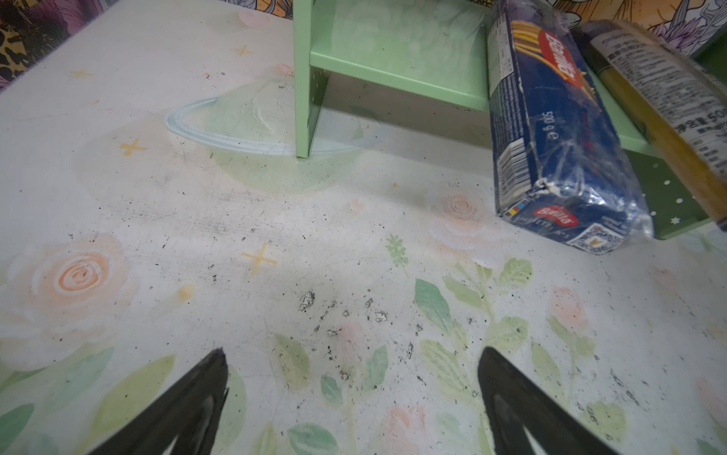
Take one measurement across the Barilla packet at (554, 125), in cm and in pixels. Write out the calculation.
Actual size ~ 8.5 cm
Endpoints: (493, 153), (602, 104)
Size in pixels = sqrt((602 - 493)**2 + (153 - 104)**2) = 120 px
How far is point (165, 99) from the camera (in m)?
0.314
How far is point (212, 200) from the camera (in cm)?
26.0
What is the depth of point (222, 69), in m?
0.358
